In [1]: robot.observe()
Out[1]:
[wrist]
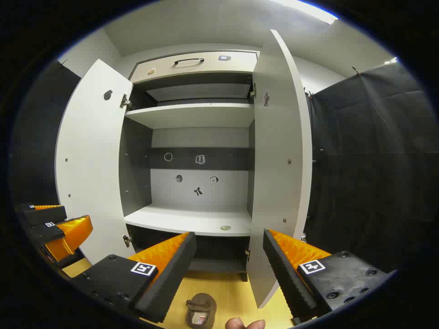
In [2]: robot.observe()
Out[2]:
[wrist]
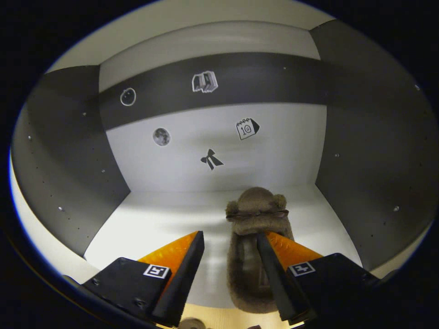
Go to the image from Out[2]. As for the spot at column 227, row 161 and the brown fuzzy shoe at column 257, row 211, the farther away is the spot at column 227, row 161.
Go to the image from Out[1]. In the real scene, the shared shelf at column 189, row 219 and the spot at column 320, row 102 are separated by 1356mm, point to point.
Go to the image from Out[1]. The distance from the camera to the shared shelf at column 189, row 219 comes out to 511mm.
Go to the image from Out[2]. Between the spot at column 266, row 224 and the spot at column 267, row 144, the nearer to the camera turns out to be the spot at column 266, row 224.
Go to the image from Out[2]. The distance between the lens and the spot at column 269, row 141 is 268mm.
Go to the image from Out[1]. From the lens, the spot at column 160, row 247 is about 105mm away.
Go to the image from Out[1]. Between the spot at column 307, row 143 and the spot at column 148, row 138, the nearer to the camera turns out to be the spot at column 307, row 143.
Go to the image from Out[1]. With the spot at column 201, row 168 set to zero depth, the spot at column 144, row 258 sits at -634mm.
